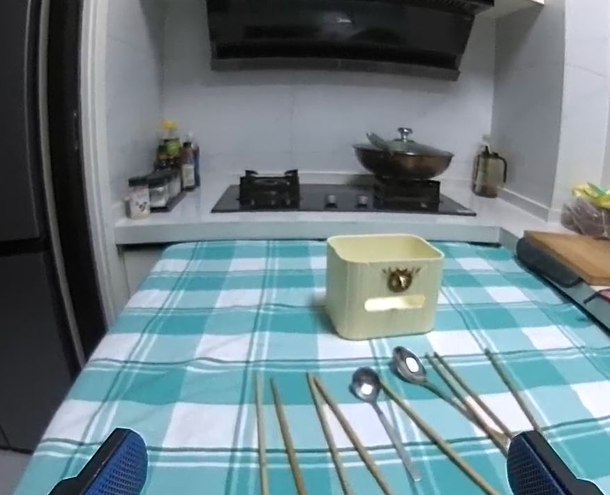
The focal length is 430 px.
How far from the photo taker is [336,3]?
1.257 m

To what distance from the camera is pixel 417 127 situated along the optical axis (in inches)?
62.86

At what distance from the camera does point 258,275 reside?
34.66 inches

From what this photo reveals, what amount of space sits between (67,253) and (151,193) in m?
0.296

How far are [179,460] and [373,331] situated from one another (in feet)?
1.152

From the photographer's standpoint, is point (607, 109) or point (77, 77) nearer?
point (77, 77)

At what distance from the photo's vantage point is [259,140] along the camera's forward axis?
1593mm

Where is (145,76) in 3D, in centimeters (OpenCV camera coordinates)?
(-52.1, -57.7, 127.7)

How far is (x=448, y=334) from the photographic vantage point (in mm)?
648

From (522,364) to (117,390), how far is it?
57.0cm

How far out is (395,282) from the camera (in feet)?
2.013

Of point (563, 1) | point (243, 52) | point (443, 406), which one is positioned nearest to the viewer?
point (443, 406)

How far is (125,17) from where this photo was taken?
1.038 meters

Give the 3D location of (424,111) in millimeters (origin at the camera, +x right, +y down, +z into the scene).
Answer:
(454, -542, 1579)

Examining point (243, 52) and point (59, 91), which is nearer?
point (59, 91)

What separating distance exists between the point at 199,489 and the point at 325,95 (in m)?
1.452

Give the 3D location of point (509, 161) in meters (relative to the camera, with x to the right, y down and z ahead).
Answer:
(0.750, -0.343, 1.463)

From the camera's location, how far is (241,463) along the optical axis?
0.388 meters

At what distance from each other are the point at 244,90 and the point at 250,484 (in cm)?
143.5

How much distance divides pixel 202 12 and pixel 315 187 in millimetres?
812

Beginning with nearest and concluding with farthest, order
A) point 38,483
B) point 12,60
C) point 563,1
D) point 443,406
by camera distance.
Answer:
point 38,483
point 443,406
point 12,60
point 563,1

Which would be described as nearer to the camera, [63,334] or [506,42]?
[63,334]

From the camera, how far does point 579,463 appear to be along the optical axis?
0.358m
